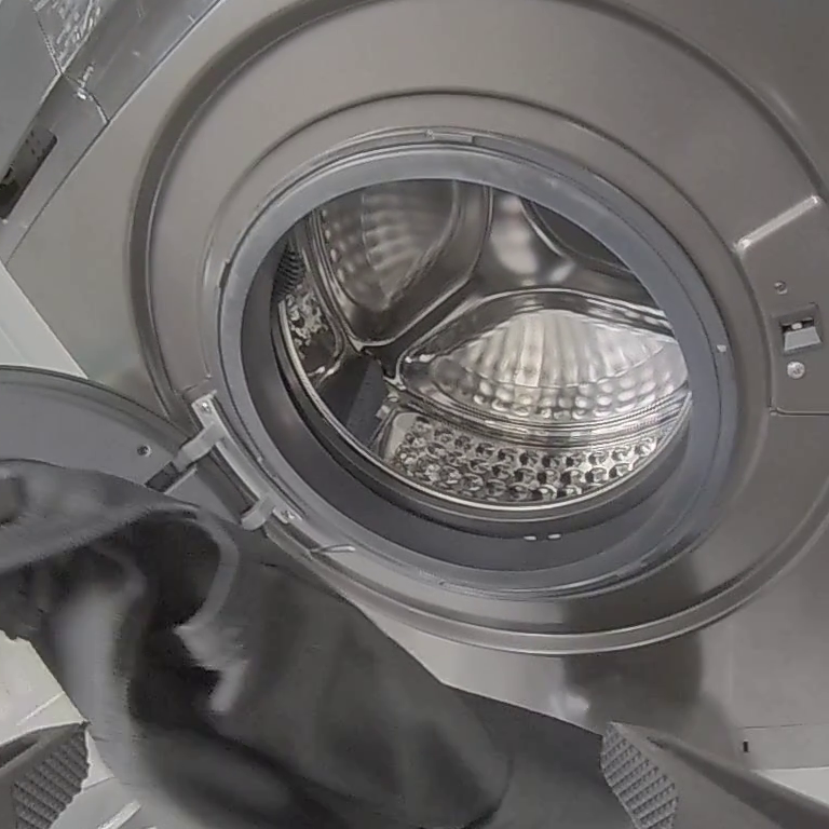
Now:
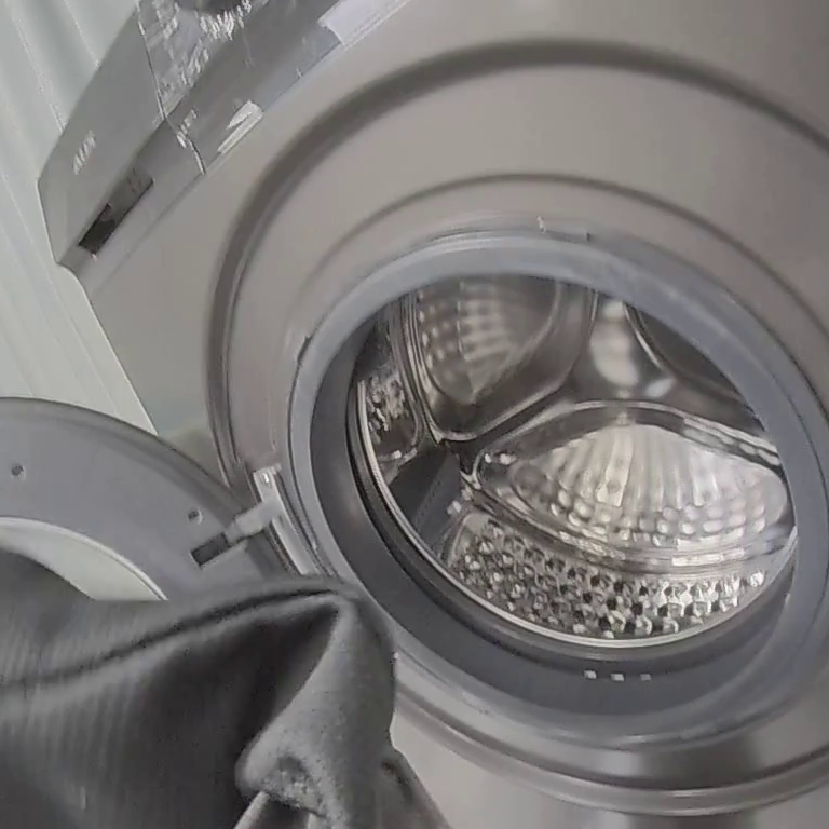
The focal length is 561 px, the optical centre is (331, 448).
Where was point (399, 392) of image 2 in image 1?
[316, 308]
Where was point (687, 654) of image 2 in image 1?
[612, 505]
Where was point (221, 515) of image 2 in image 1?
[168, 445]
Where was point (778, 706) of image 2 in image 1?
[697, 535]
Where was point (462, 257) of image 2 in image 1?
[362, 171]
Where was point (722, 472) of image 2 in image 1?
[629, 344]
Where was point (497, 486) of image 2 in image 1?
[420, 384]
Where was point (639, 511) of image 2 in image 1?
[556, 390]
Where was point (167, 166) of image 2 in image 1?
[69, 122]
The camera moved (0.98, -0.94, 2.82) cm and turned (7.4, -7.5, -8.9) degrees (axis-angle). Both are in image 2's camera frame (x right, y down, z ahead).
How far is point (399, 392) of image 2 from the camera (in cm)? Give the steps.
Match in image 1: (316, 308)
Lens distortion: small
Corrected for the turn = (316, 308) rotated by (-7.4, 7.5, 8.9) degrees = (405, 387)
Parallax in x = 405 − 399 = 6 px, too small to triangulate
Depth by eye ≈ 66.0 cm
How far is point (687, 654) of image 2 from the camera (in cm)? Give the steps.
Match in image 1: (612, 505)
Lens distortion: too large to triangulate
Depth by eye ≈ 31.8 cm
